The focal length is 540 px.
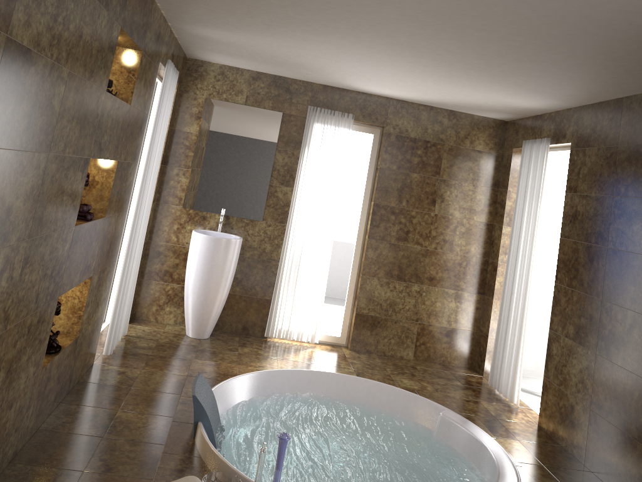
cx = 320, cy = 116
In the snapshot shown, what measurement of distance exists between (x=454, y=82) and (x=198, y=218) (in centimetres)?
269

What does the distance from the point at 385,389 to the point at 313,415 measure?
2.11ft

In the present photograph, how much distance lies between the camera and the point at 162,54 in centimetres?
411

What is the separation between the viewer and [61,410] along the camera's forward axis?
306cm

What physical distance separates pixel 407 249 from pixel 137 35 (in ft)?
11.1

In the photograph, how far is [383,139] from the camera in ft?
18.0

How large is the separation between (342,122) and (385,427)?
2772 mm

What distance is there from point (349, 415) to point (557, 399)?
1.63 meters

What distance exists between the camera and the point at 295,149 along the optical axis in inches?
211

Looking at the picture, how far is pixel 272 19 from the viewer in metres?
3.53

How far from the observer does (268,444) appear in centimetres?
291

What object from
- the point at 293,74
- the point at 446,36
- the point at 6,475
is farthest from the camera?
the point at 293,74

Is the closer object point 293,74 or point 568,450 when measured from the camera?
point 568,450

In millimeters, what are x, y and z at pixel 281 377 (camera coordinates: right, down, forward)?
(-272, 1786, 3708)

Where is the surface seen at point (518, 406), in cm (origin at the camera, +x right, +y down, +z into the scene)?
(163, 240, 449)

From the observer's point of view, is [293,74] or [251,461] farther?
[293,74]

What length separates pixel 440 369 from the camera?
5.11m

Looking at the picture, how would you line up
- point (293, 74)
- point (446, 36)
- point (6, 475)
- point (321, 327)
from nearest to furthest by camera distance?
point (6, 475)
point (446, 36)
point (293, 74)
point (321, 327)

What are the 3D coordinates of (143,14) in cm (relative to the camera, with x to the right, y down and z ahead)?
(-109, -62, 333)

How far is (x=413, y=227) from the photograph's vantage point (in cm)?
541

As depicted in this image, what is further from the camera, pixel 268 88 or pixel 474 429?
pixel 268 88

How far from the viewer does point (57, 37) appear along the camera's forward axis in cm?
212

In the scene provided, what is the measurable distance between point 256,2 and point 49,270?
181 cm
